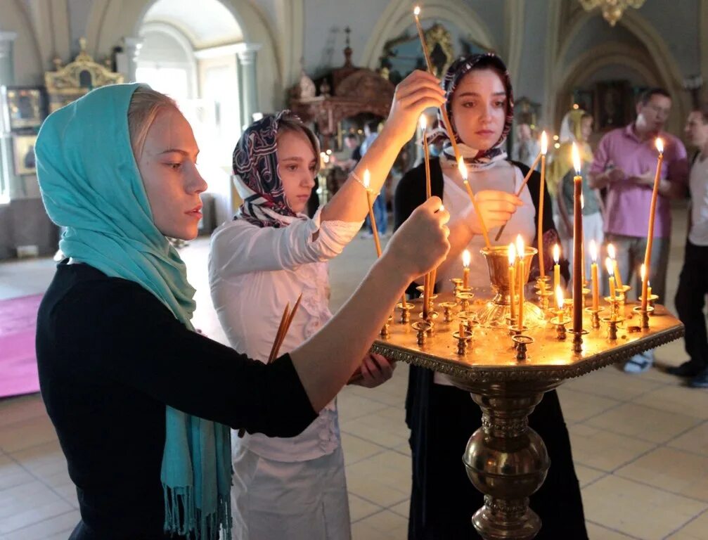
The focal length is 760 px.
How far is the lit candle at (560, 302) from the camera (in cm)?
172.6
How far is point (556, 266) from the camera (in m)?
1.824
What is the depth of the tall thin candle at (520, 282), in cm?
164.0
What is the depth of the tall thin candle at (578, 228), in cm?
156.5
